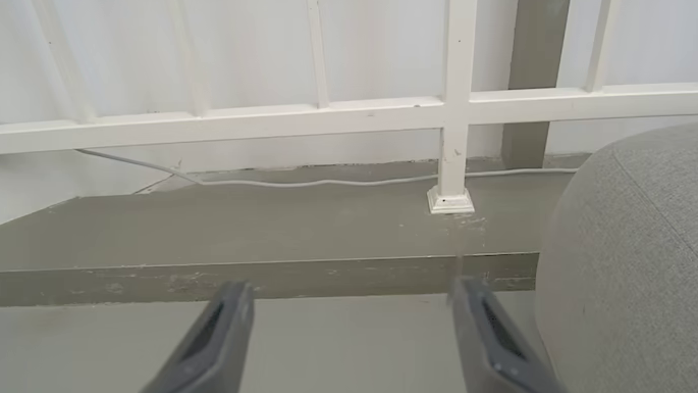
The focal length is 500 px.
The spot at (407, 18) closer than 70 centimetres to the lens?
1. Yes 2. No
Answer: 2. No
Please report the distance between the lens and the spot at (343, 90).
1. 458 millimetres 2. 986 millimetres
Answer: 2. 986 millimetres
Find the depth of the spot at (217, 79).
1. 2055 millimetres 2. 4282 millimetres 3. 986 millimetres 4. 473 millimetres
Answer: 3. 986 millimetres
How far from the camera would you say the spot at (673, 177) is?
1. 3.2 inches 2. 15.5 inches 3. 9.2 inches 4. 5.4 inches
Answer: 2. 15.5 inches
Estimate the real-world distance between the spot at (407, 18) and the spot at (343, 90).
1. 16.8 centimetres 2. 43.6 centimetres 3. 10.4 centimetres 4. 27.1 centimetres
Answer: 1. 16.8 centimetres
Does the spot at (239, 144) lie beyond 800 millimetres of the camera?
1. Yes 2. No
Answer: 1. Yes
